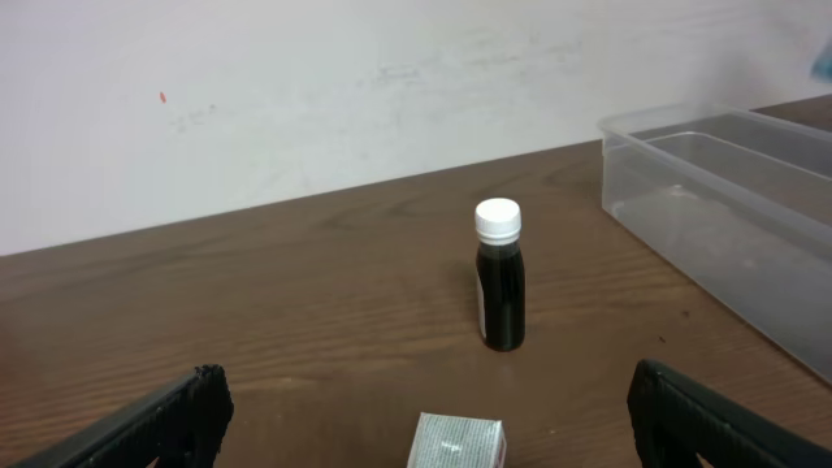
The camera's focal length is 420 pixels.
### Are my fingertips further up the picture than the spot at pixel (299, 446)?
Yes.

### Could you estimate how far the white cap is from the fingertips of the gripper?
198mm.

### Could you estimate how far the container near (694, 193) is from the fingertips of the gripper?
325mm.

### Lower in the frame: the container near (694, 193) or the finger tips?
The finger tips.

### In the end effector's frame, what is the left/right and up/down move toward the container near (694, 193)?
Right by 216mm, then down by 43mm.

